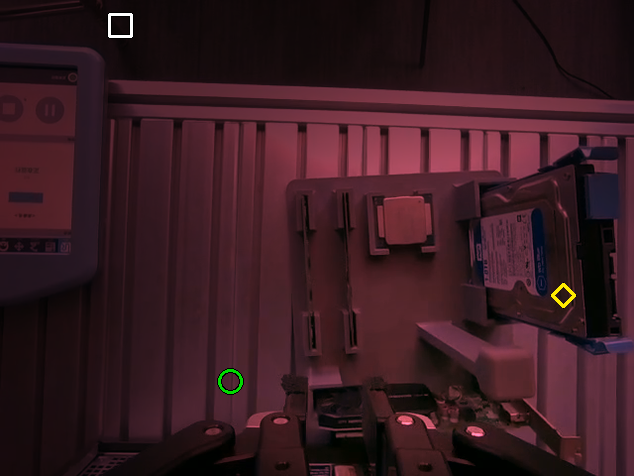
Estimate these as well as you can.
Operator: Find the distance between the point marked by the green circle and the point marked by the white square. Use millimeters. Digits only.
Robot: 1303
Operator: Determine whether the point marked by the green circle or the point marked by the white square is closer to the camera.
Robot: point marked by the green circle
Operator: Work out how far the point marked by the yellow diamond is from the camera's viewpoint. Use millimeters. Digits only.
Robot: 236
